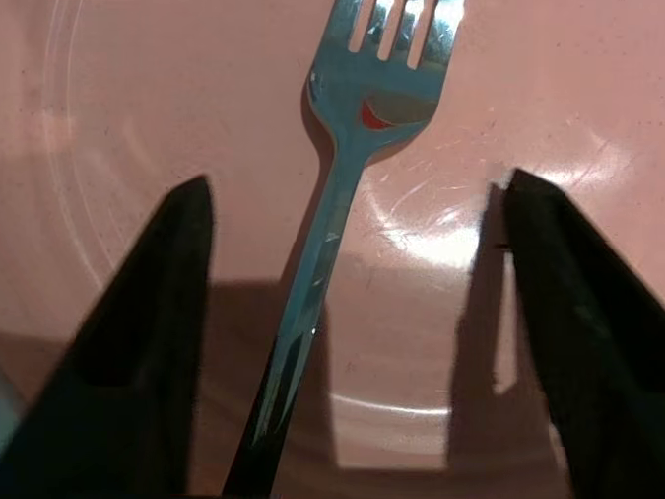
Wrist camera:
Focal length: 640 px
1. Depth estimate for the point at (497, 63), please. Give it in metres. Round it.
0.15 metres
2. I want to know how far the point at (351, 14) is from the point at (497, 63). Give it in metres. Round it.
0.04 metres
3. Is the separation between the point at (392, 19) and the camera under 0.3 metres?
Yes
